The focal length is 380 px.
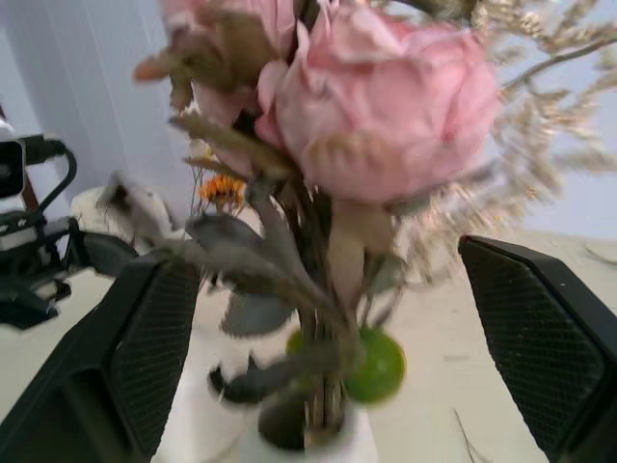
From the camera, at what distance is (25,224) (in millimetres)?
236

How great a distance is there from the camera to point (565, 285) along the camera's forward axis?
0.069 metres

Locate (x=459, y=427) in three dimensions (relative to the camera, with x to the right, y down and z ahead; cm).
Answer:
(13.1, 16.5, 31.5)

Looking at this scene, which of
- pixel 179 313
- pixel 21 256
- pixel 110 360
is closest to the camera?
pixel 110 360

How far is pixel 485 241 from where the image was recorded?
92 millimetres

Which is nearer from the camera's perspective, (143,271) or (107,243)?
(143,271)

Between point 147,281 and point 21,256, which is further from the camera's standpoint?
point 21,256

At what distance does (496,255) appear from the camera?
0.086m

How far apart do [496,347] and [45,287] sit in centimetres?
25.7

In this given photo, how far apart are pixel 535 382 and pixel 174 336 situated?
7.3cm

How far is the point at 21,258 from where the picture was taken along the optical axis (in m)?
0.229

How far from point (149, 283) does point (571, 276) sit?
80 mm

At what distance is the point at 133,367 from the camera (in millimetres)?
65

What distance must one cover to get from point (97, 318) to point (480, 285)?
85 mm

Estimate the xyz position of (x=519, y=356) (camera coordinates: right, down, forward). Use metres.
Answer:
(0.044, 0.026, 0.077)

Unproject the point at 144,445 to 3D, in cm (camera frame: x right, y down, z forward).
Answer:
(-2.8, 3.8, 6.7)

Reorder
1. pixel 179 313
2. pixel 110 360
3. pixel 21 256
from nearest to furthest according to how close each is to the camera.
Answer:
pixel 110 360
pixel 179 313
pixel 21 256

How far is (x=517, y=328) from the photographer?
7.7 cm

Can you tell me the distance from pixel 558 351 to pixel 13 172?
272 millimetres

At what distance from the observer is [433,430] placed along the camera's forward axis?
1.034 ft

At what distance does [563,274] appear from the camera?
7.1 cm

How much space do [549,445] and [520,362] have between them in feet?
0.049

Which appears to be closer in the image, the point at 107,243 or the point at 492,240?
the point at 492,240
